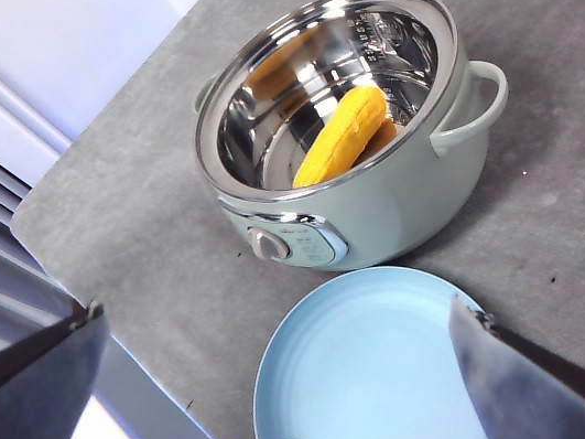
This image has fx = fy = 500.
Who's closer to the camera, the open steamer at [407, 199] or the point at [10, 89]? open steamer at [407, 199]
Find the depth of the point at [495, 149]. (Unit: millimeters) 469
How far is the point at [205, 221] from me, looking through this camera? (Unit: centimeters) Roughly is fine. 60
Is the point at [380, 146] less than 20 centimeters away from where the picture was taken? No.
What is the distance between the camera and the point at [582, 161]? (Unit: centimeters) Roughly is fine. 42
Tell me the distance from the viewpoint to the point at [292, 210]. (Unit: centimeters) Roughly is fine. 37
